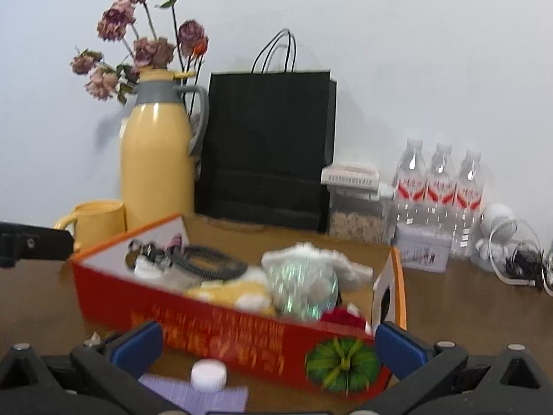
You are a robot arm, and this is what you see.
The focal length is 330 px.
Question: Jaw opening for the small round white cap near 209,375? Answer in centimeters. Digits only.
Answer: 3.0

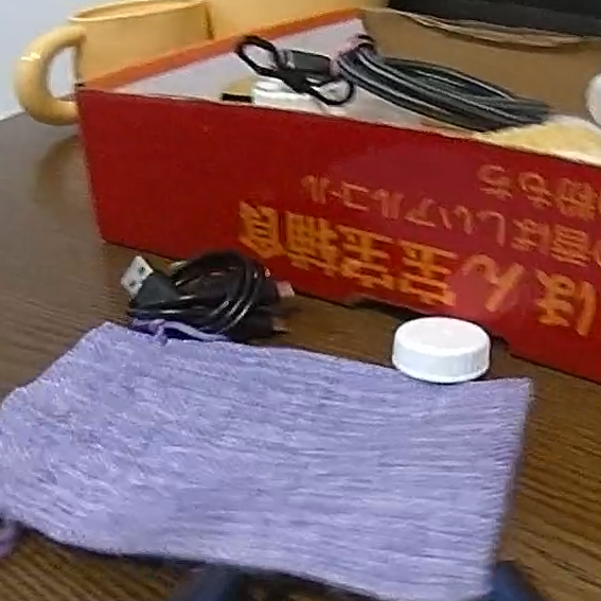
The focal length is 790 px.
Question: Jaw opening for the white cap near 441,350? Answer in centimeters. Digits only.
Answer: 3.0

